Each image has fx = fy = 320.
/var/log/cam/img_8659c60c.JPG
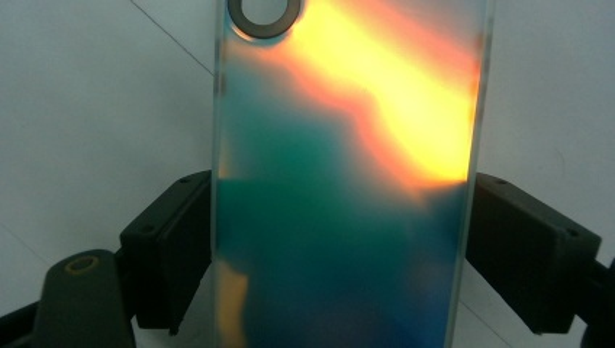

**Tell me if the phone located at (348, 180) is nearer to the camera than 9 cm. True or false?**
True.

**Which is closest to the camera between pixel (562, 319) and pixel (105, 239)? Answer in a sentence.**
Pixel (562, 319) is in front.

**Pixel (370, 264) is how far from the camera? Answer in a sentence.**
Its depth is about 8 cm.

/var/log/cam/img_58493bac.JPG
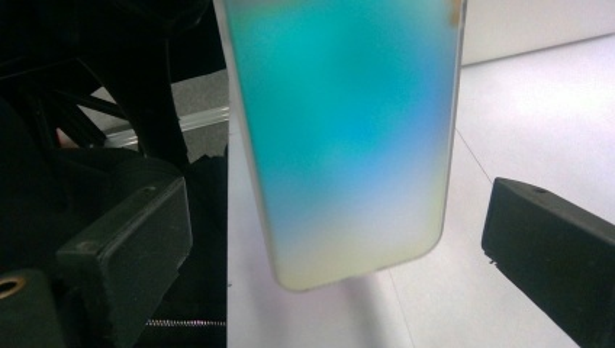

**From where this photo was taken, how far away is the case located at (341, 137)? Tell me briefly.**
Somewhere near 11 cm.

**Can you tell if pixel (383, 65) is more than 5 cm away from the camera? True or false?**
True.

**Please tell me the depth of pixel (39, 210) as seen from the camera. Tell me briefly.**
26 cm.

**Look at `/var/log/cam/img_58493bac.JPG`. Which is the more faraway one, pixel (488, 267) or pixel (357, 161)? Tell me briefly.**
Looks like pixel (488, 267).

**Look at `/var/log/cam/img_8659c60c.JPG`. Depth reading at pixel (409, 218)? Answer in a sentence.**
It's about 8 cm away.

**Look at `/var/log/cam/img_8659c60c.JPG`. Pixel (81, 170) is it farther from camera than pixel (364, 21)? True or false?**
True.

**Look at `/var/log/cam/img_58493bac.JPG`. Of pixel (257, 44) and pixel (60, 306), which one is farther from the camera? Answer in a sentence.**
The more distant is pixel (257, 44).

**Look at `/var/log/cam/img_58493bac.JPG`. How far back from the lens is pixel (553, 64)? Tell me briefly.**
Around 29 cm.

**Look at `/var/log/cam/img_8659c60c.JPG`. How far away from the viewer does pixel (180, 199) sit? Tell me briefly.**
Approximately 7 cm.

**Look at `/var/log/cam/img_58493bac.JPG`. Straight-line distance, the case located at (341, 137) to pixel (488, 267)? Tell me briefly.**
15 cm or so.

